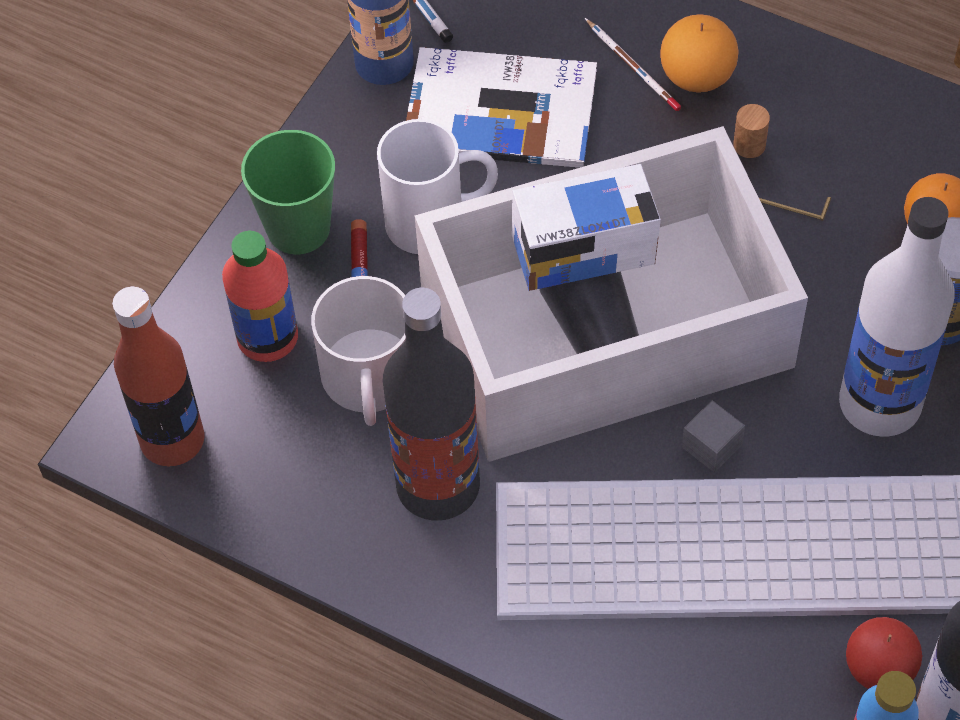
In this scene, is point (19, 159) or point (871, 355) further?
point (19, 159)

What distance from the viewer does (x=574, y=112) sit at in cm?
217.7

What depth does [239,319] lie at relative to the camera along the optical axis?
1997mm

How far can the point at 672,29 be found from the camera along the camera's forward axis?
2167 millimetres

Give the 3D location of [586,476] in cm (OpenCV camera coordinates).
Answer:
(9.6, 10.5, 197.9)

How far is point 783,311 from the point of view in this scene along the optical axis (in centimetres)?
193.5

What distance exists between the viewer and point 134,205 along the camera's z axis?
292.0 centimetres

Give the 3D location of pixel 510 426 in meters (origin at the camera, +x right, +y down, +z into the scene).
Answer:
(0.027, 0.059, 1.947)

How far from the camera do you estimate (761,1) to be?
307.3 cm

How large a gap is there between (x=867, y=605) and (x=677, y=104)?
1.863 ft

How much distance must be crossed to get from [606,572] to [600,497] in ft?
0.242

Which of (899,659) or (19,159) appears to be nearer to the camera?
(899,659)

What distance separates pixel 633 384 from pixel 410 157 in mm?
326

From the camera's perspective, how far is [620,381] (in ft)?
6.379

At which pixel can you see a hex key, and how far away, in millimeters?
(800,211), 2118 millimeters

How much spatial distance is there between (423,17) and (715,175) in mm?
391

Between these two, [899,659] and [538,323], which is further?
[538,323]

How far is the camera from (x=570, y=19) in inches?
88.72
